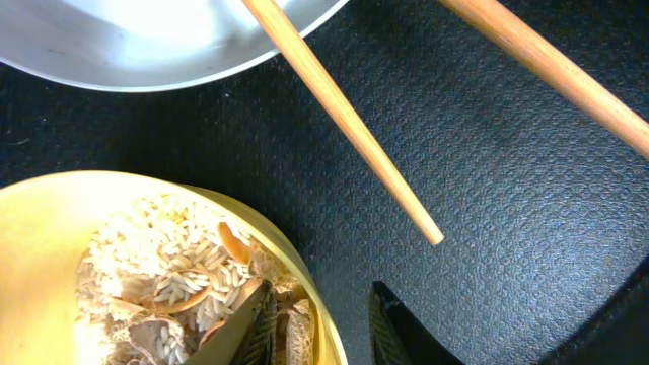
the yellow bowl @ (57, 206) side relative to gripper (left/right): left
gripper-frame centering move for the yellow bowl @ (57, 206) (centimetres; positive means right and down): [-7.7, -2.4]
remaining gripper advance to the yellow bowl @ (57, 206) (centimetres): 1.1
